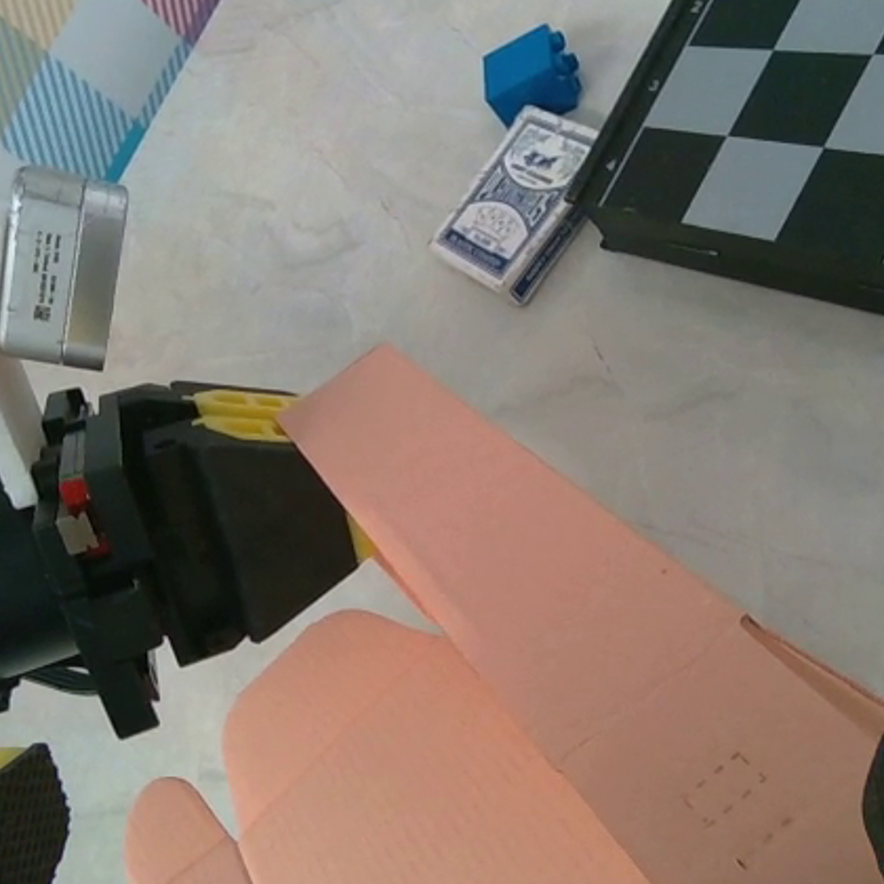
The lateral move that lines the hand up with the small blue cube seen at column 527, row 68 is 3.4 cm to the right.
The camera sees the small blue cube seen at column 527, row 68 at a depth of 41.6 cm.
With respect to the fingers, the blue-and-white card pack seen at column 518, row 232 is located on the right.
The sideways correction needed to align the end effector with the paper box seen at column 592, row 603 is 2.4 cm to the right.
Ignoring sideways offset, the paper box seen at column 592, row 603 is ahead of the fingertips along the approach axis by 6.2 cm.
